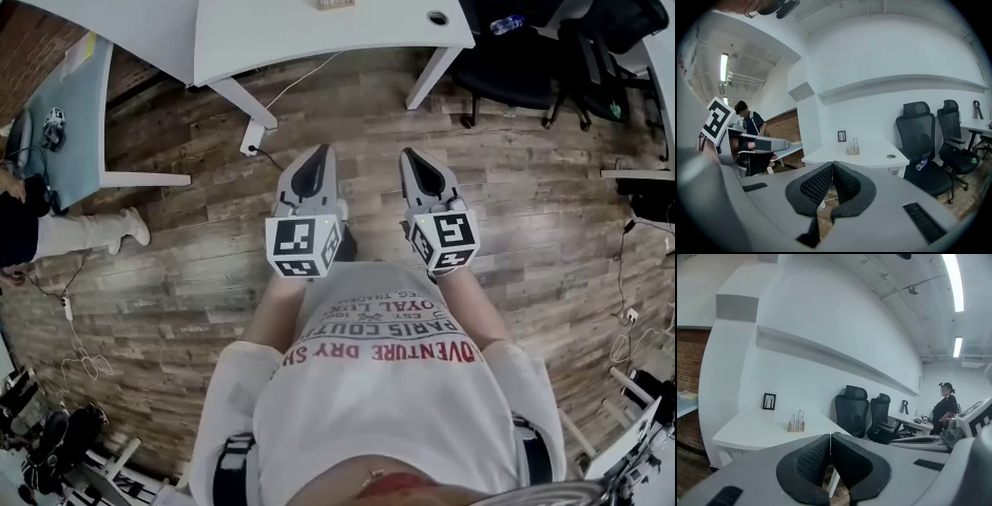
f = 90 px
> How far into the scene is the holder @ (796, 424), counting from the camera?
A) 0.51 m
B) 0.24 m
A) 0.51 m
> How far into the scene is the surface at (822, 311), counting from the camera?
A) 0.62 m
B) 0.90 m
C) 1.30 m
B) 0.90 m
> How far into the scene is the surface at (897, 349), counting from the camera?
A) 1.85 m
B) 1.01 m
A) 1.85 m
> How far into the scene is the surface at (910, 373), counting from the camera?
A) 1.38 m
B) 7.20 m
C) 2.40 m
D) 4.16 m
C) 2.40 m
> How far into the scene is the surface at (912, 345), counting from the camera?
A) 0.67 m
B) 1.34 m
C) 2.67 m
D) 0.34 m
C) 2.67 m
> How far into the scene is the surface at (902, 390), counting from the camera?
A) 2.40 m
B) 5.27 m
A) 2.40 m
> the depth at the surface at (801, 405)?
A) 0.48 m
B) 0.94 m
B) 0.94 m
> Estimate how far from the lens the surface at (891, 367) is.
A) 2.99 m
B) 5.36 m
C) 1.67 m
C) 1.67 m
